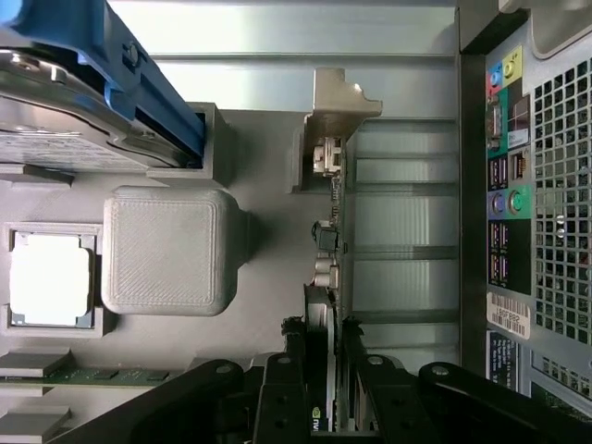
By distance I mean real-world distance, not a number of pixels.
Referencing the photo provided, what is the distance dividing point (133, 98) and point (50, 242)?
144 mm

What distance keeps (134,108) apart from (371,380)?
99 millimetres

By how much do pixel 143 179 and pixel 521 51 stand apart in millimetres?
213

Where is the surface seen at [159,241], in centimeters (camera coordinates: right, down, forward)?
(-2.9, 0.3, 7.8)

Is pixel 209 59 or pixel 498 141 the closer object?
pixel 498 141

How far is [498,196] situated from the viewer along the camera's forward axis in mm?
198

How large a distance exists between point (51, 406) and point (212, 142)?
186 mm

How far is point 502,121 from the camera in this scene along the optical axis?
0.192 meters

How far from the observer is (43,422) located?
0.207m

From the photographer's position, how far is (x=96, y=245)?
20.7 cm

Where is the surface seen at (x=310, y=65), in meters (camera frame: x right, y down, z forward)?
(0.009, -0.100, 0.224)

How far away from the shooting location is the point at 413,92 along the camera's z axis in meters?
0.223

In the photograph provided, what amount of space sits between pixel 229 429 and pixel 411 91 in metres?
0.207

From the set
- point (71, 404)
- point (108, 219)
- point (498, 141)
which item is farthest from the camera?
point (71, 404)

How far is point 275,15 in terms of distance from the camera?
224mm

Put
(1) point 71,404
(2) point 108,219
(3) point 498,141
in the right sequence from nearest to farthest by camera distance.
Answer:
(2) point 108,219
(3) point 498,141
(1) point 71,404

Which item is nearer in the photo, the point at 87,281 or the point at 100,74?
the point at 100,74

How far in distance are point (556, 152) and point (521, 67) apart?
0.169 feet

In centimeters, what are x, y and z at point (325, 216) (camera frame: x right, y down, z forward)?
(1.8, -0.6, 22.0)

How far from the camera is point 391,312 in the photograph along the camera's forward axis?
0.225m

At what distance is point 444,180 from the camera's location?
0.223 m

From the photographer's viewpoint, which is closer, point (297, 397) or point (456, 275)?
point (297, 397)

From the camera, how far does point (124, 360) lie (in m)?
0.218
